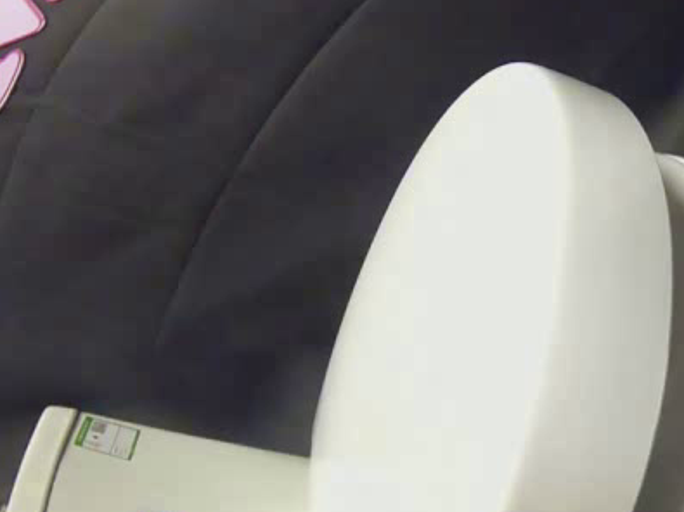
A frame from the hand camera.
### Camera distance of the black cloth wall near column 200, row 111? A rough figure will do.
It's 829 mm away.

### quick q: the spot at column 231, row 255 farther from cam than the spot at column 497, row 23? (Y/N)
Y

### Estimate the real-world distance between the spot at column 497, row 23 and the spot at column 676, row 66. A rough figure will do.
About 344 mm apart.

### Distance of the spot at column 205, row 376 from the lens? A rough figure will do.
Roughly 1079 mm.

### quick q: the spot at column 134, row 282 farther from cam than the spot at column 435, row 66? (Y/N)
Y

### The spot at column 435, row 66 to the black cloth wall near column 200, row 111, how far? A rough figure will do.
About 366 mm.

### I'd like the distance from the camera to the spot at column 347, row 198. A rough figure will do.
Maybe 937 mm.

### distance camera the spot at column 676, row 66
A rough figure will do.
I'd say 832 mm.

